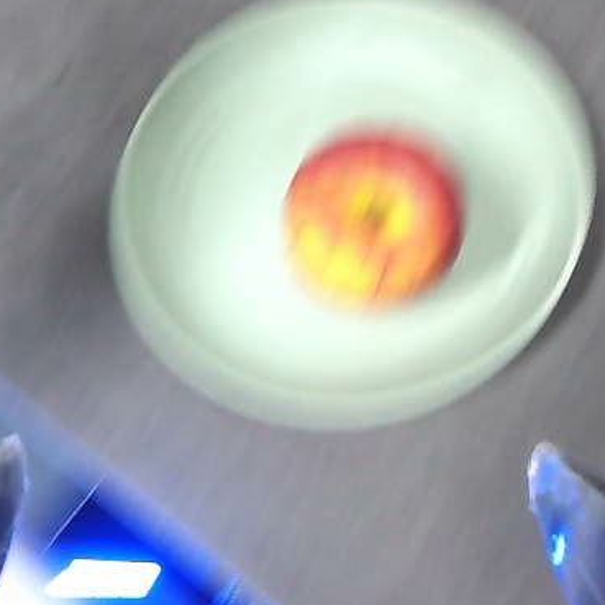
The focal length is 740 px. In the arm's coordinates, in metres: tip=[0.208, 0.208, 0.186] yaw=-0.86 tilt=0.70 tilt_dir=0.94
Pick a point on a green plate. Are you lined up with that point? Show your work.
Green plate: at (327, 58)
Where the gripper would land, going straight down: (360, 518)
Offset right in the image ≈ -0.009 m
Offset up in the image ≈ 0.206 m
Image right, in the arm's axes = (cos(yaw), sin(yaw)) = (cos(-0.86), sin(-0.86)) = (0.652, -0.758)
Image up, in the arm's axes = (-sin(yaw), cos(yaw)) = (0.758, 0.652)
Move = offset right × image right + offset up × image up = -0.009 × (0.652, -0.758) + 0.206 × (0.758, 0.652) = (0.150, 0.141) m
Goal = tip + move = (0.208, 0.208) + (0.150, 0.141) = (0.358, 0.349) m
Length of the move = √(0.150² + 0.141²) = 0.206 m
Lined up (within 0.02 m)? 0.206 ≥ 0.02, so no
